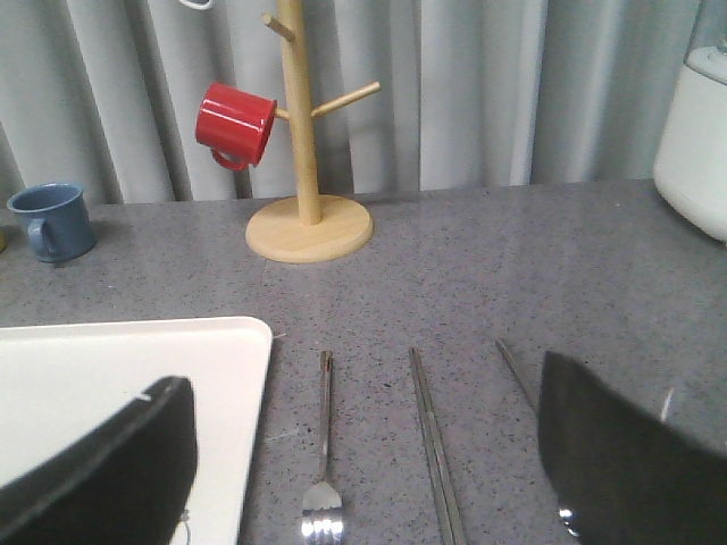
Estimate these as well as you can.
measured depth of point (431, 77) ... 0.677 metres
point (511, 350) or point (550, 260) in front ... Point (511, 350)
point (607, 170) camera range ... 0.754 metres
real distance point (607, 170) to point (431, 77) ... 0.276 metres
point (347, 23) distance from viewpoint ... 0.643 metres
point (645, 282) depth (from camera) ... 0.545 metres
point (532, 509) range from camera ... 0.347 metres
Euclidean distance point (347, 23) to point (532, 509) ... 0.530 metres
